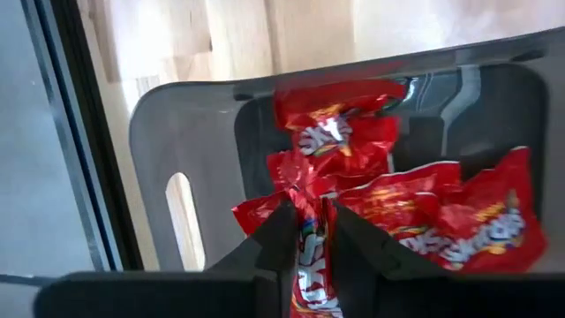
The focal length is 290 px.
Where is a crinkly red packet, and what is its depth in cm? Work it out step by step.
Pixel: (487, 221)
Opposite edges: (436, 225), (531, 207)
Span in pixels = sqrt((531 - 436)^2 + (225 - 207)^2) = 97 px
Actual span: about 4.9 cm
Distance from the camera = focal length * actual span / span in pixels = 290 * 4.9 / 97 = 14.6 cm
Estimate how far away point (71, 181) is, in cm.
22.7
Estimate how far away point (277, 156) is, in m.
0.175
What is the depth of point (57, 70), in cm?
20.1
